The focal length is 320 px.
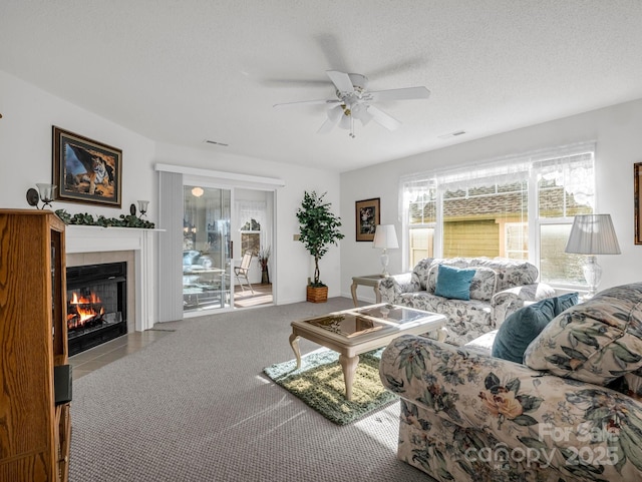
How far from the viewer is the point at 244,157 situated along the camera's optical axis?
16.9 ft

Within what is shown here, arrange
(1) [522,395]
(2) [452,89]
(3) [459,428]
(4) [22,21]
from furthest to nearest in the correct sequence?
1. (2) [452,89]
2. (4) [22,21]
3. (3) [459,428]
4. (1) [522,395]

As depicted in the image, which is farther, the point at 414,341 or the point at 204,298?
the point at 204,298

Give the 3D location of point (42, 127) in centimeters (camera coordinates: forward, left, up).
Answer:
(287, 251, 102)

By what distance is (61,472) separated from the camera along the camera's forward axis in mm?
1286

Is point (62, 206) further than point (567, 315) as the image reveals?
Yes

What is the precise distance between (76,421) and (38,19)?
2478 mm

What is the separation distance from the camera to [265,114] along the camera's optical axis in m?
3.34

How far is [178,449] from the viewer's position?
1.76m

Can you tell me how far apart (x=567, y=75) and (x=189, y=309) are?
509cm

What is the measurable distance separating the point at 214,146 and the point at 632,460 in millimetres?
4869

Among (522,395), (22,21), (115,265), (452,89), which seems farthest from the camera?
(115,265)

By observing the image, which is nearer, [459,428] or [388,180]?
[459,428]

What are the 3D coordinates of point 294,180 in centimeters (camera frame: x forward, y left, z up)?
(577, 48, 109)

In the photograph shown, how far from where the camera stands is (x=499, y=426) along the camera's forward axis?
3.62 ft

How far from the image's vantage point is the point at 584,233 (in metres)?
2.75

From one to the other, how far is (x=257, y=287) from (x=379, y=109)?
228 inches

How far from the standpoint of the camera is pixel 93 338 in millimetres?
3426

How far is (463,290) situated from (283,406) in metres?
2.39

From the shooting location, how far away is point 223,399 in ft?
7.55

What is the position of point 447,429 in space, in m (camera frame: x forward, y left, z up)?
(1.44, -0.57, -0.85)

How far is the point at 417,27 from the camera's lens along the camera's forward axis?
77.5 inches

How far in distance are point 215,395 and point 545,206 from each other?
3.95m
